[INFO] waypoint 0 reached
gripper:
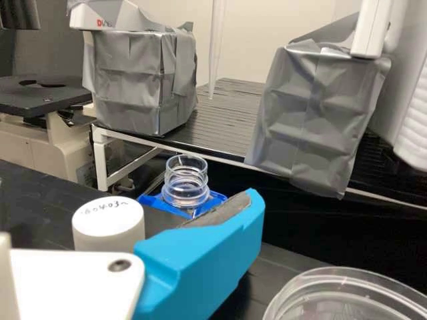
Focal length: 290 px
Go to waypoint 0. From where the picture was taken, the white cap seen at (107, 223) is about 0.162 meters away.
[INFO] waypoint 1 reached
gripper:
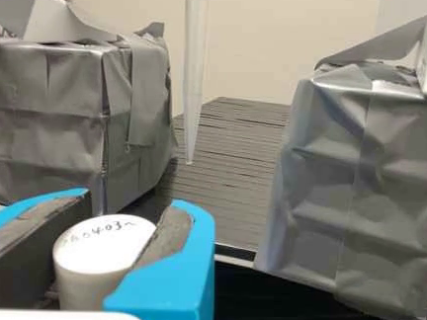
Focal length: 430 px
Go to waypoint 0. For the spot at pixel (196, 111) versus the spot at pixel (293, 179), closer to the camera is the spot at pixel (293, 179).
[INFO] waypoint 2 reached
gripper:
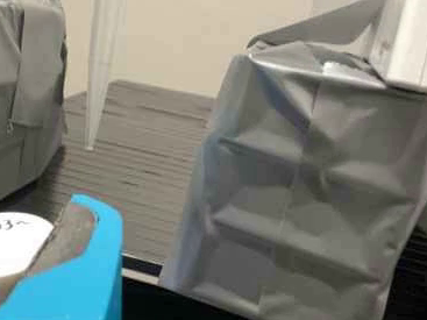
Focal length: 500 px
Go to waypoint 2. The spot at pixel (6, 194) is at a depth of 0.283 meters.
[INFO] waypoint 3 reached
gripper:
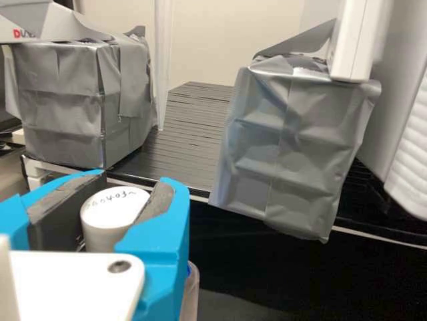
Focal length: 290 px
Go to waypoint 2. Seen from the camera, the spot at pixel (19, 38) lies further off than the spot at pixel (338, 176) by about 0.063 meters.
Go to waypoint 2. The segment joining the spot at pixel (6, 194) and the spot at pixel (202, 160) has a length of 0.137 meters.
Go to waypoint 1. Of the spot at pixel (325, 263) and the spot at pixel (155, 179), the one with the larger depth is the spot at pixel (155, 179).
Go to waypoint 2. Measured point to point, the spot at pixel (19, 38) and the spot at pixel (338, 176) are 0.178 meters apart.
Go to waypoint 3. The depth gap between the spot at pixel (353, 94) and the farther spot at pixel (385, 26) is 0.049 meters.
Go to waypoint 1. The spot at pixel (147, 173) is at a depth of 0.339 meters.
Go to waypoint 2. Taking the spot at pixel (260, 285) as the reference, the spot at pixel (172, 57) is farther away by 0.690 meters.
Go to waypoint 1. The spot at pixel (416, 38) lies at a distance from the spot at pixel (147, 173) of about 0.209 meters.
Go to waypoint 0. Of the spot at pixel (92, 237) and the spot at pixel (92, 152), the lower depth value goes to the spot at pixel (92, 237).
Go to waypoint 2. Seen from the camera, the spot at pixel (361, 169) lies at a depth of 0.198 meters.
